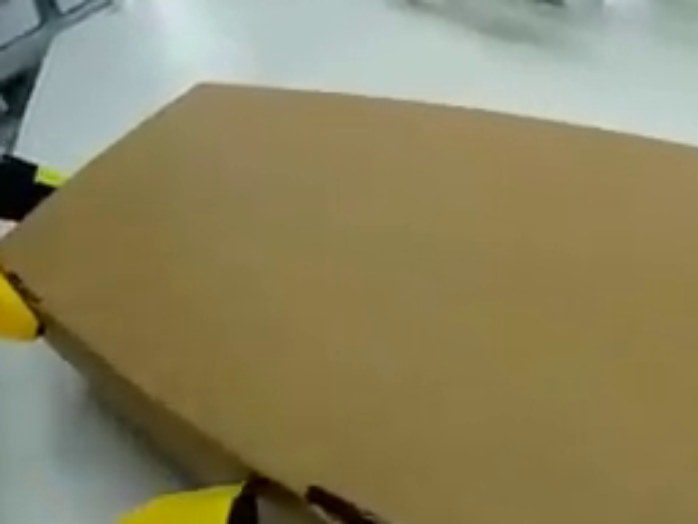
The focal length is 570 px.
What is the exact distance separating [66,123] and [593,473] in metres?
0.696

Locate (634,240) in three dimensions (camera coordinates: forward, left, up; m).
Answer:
(0.128, -0.069, 0.005)

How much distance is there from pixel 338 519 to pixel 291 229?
0.090m

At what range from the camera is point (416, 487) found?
0.332 feet

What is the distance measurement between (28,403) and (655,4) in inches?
25.53

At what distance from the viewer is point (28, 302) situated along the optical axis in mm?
196

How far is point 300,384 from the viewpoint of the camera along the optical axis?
0.418ft

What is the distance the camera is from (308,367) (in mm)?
130

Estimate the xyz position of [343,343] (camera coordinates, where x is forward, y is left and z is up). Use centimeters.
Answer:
(13.3, 0.2, -1.9)

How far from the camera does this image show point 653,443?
91 mm

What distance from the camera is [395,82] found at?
462 mm

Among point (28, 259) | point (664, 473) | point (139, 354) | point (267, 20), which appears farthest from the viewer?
point (267, 20)

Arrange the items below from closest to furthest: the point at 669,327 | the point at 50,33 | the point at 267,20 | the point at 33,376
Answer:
the point at 669,327, the point at 33,376, the point at 267,20, the point at 50,33

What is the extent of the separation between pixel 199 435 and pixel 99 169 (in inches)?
6.34

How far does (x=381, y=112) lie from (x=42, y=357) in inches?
10.16

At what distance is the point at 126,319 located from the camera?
16.3 cm

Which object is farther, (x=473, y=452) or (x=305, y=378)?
(x=305, y=378)

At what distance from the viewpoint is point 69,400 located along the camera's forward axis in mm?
284

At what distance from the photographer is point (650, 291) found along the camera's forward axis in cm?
11.6

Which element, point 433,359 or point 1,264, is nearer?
point 433,359

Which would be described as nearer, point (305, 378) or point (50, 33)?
point (305, 378)

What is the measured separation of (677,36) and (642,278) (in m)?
0.435

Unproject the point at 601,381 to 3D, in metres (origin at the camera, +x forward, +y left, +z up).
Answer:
(0.104, -0.049, -0.024)
